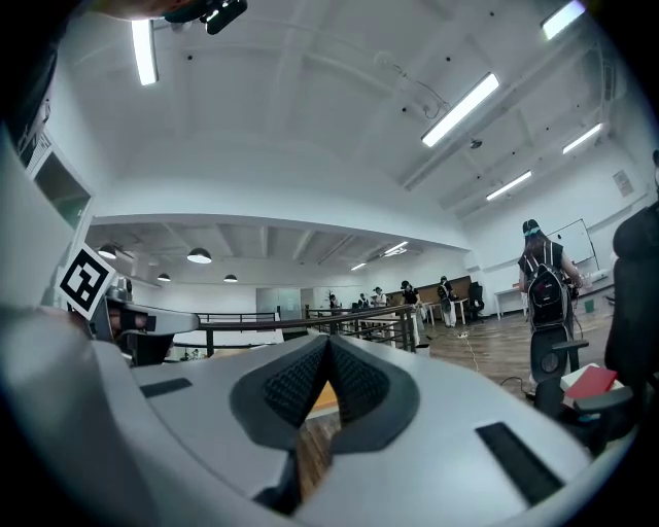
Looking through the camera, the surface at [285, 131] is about 197 cm away.
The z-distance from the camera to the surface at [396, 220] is 260 cm.
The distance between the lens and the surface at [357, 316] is 183 cm.
